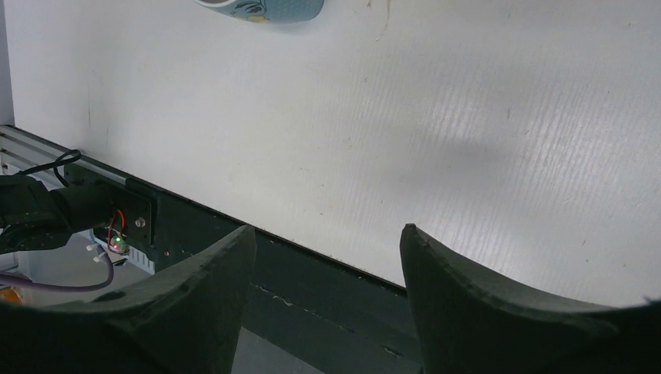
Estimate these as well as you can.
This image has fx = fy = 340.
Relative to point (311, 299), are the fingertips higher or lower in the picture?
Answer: higher
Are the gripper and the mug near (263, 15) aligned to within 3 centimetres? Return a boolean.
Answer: false
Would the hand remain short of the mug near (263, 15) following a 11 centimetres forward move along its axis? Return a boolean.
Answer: true
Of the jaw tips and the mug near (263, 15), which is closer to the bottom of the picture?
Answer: the jaw tips
